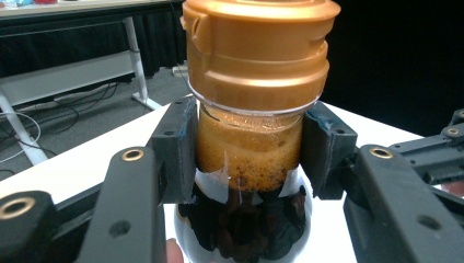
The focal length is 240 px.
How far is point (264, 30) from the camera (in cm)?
6.1
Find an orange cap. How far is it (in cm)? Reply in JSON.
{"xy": [256, 45], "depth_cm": 6.4}
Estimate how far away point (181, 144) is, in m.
0.08
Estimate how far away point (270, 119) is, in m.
0.08
